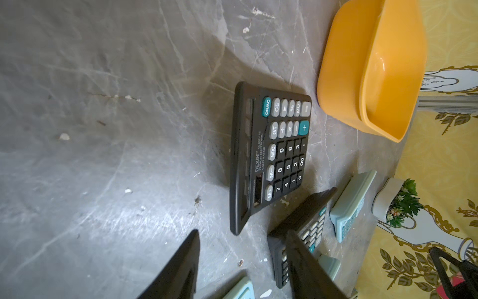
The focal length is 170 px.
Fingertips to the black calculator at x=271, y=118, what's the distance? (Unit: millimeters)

roughly 108 mm

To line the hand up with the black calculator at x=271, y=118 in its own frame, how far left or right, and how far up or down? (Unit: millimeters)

right: 31 mm, then up: 35 mm

